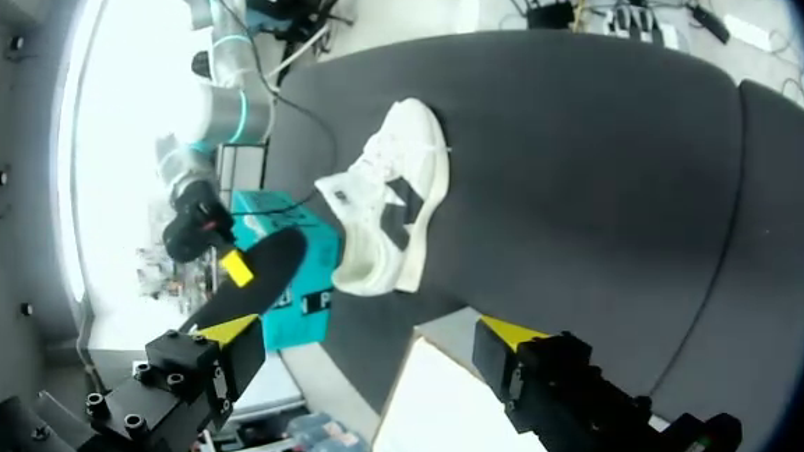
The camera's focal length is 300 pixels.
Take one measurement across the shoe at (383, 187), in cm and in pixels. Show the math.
True size ≈ 22.3 cm
Opposite edges: (378, 132), (394, 289)
Apparent size = √((394 − 378)² + (289 − 132)²) = 158 px
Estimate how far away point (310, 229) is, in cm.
62.2
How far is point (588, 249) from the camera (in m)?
0.239
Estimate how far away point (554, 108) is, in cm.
26.7
